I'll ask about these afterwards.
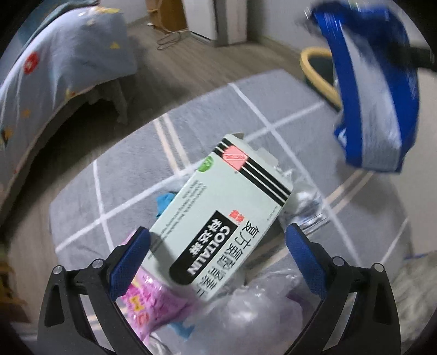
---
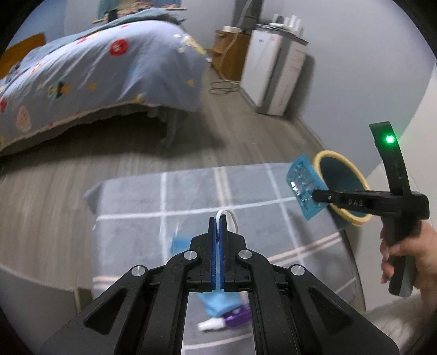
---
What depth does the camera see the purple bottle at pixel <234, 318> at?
Estimated at 178 mm.

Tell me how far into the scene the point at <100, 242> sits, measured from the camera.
Roughly 235 mm from the viewpoint.

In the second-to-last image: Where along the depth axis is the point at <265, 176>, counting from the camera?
Looks like 125 mm.

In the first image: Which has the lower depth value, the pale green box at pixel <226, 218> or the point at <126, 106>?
It's the pale green box at pixel <226, 218>.

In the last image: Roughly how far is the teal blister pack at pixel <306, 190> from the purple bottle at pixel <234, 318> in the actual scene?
Estimated: 234 mm.

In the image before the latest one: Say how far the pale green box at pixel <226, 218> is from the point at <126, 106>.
606 mm

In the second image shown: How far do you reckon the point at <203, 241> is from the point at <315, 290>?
~65 mm

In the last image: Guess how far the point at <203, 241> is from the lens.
Approximately 91 mm.

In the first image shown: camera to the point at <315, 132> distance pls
Somewhere near 197 mm.

